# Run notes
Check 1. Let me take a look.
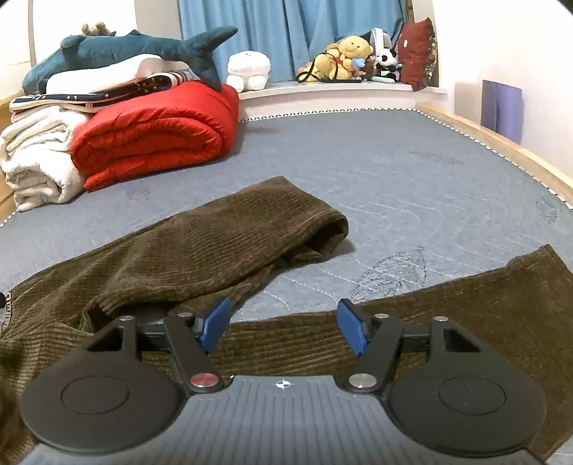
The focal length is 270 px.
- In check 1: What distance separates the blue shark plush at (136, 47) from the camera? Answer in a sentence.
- In camera coordinates, the blue shark plush at (136, 47) has a depth of 65.8 centimetres.
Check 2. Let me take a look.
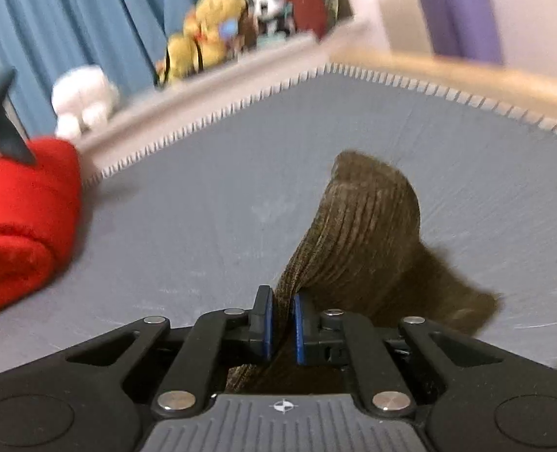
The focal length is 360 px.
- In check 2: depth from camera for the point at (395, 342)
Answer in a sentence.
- Along the camera's viewing axis, the point at (395, 342) is 8.4 centimetres out.
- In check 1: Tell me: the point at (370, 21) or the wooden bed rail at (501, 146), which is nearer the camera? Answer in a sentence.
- Depth-wise, of the point at (370, 21) and the wooden bed rail at (501, 146), the nearer is the wooden bed rail at (501, 146).
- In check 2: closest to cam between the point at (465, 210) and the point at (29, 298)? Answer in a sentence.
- Between the point at (465, 210) and the point at (29, 298), the lens is nearest to the point at (465, 210).
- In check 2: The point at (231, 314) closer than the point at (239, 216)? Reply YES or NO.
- YES
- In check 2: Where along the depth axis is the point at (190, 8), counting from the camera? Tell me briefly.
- The point at (190, 8) is at a depth of 138.6 centimetres.
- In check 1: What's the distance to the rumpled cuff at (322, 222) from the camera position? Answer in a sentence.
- As far as I can tell, the rumpled cuff at (322, 222) is 31.6 centimetres from the camera.
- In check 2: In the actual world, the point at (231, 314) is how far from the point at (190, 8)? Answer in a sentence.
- The estimated distance from the point at (190, 8) to the point at (231, 314) is 167.0 centimetres.
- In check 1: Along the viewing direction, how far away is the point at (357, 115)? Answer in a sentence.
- The z-distance from the camera to the point at (357, 115) is 102.9 centimetres.
